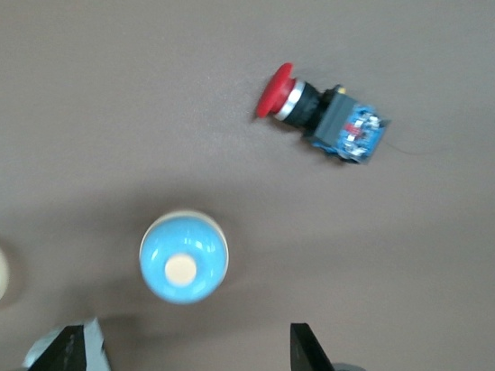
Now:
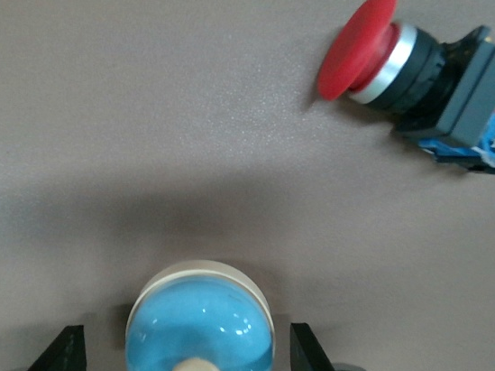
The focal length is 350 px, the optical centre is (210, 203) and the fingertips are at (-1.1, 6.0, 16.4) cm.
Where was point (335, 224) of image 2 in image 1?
[267, 190]
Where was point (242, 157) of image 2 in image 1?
[213, 148]
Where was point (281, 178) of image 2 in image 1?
[236, 162]
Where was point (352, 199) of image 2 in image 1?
[277, 176]
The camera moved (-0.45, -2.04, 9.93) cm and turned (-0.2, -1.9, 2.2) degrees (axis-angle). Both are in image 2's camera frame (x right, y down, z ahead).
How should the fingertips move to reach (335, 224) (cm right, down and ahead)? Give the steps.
Match in image 1: (267, 190)
Lens distortion: small
Without the rotation = (267, 190) rotated by (0.2, 1.9, -2.2) degrees = (278, 186)
Parallax in x = 278 - 335 = -57 px
Pixels from centre = 278 - 210 = 68 px
Depth = (focal length × move right - pixels from centre × move ahead) / parallax = (350 × (-0.45) - 68 × 9.93) / (-57) = (-157.5 - 675.24) / (-57) = -832.74 / (-57) = 14.6 cm
Right of the camera = (x - centre x) × depth / focal length = (335 - 210) × 14.6 / 350 = 5.2 cm
Down from the camera = (y - centre y) × depth / focal length = (224 - 203) × 14.6 / 350 = 0.9 cm
Offset = (right, down, depth) - fingertips = (5.2, 0.9, 14.6) - (-1.1, 6.0, 16.4) = (6.3, -5.1, -1.8) cm
Would closing now pinch that exact spot? no
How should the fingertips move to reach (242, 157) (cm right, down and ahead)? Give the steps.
Match in image 1: (213, 148)
Lens distortion: small
Without the rotation = (213, 148) rotated by (0.2, 1.9, -2.2) degrees = (222, 146)
Parallax in x = 222 - 242 = -20 px
Pixels from centre = 222 - 210 = 12 px
Depth = (focal length × move right - pixels from centre × move ahead) / parallax = (350 × (-0.45) - 12 × 9.93) / (-20) = (-157.5 - 119.16) / (-20) = -276.66 / (-20) = 13.8 cm
Right of the camera = (x - centre x) × depth / focal length = (242 - 210) × 13.8 / 350 = 1.3 cm
Down from the camera = (y - centre y) × depth / focal length = (157 - 203) × 13.8 / 350 = -1.8 cm
Offset = (right, down, depth) - fingertips = (1.3, -1.8, 13.8) - (-1.1, 6.0, 16.4) = (2.4, -7.8, -2.6) cm
Would closing now pinch that exact spot? no
